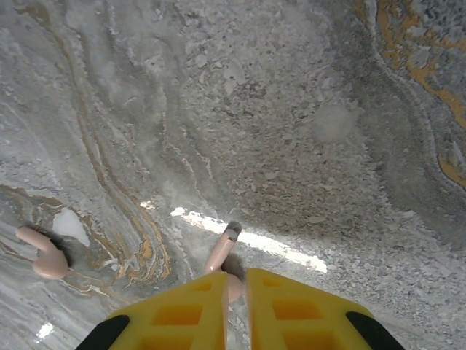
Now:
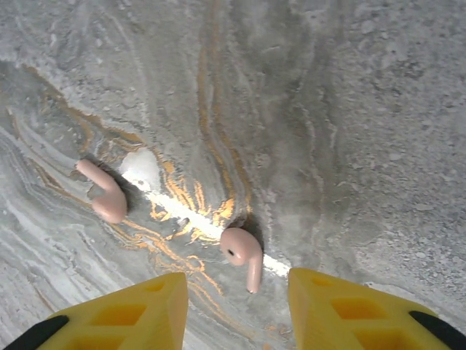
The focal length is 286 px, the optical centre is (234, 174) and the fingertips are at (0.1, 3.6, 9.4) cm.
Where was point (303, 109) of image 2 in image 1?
[175, 148]
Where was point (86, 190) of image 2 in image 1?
[35, 252]
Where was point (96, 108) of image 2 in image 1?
[19, 181]
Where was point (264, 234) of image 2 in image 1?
[184, 268]
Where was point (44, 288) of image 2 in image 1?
[33, 341]
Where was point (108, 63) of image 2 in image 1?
[14, 141]
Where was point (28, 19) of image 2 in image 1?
out of view
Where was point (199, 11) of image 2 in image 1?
[64, 82]
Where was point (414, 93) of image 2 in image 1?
[265, 112]
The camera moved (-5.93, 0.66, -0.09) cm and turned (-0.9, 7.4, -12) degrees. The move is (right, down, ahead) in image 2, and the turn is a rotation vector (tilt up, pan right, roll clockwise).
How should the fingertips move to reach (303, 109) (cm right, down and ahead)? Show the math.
In image 1: (175, 148)
Lens distortion: small
Corrected for the turn = (175, 148) rotated by (0.9, -7.4, 12) degrees = (143, 126)
Disparity in x = 143 - 303 = -160 px
Pixels from centre = 143 - 234 = -91 px
Depth = (focal length · move right - pixels from centre · move ahead) / disparity = (286 · (-5.93) - (-91) · (-0.09)) / (-160) = (-1695.98 - 8.19) / (-160) = -1704.17 / (-160) = 10.7 cm
Right of the camera = (x - centre x) · depth / focal length = (303 - 234) · 10.7 / 286 = 2.6 cm
Down from the camera = (y - centre y) · depth / focal length = (109 - 174) · 10.7 / 286 = -2.4 cm
From the fingertips = (right, down, depth) - fingertips = (2.6, -2.4, 10.7) - (0.1, 3.6, 9.4) = (2.5, -6.0, 1.3) cm
If I closed now, would that point be between the fingertips? no
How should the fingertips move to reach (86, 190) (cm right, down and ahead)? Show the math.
In image 1: (35, 252)
Lens distortion: small
Corrected for the turn = (35, 252) rotated by (0.9, -7.4, 12) degrees = (-38, 204)
Disparity in x = -38 - 86 = -124 px
Pixels from centre = -38 - 234 = -272 px
Depth = (focal length · move right - pixels from centre · move ahead) / disparity = (286 · (-5.93) - (-272) · (-0.09)) / (-124) = (-1695.98 - 24.48) / (-124) = -1720.46 / (-124) = 13.9 cm
Right of the camera = (x - centre x) · depth / focal length = (86 - 234) · 13.9 / 286 = -7.2 cm
Down from the camera = (y - centre y) · depth / focal length = (190 - 174) · 13.9 / 286 = 0.8 cm
From the fingertips = (right, down, depth) - fingertips = (-7.2, 0.8, 13.9) - (0.1, 3.6, 9.4) = (-7.3, -2.8, 4.5) cm
If I closed now, would that point be between the fingertips? no
